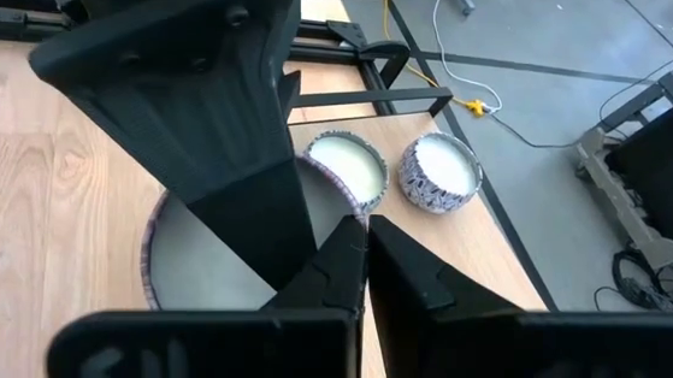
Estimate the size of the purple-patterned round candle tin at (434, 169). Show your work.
True span ~ 5.9 cm
Edges: (410, 145), (466, 201)
Span in pixels = sqrt((466 - 410)**2 + (201 - 145)**2) = 79 px
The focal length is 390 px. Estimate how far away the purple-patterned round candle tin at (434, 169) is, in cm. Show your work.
Distance from the camera = focal length * true span / span in pixels = 390 * 5.9 / 79 = 29.1 cm
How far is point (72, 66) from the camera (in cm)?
8.2
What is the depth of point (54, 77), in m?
0.08
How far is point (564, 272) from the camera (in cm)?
166.8
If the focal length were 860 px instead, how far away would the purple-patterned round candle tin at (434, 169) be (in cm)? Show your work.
Distance from the camera = focal length * true span / span in pixels = 860 * 5.9 / 79 = 64.2 cm
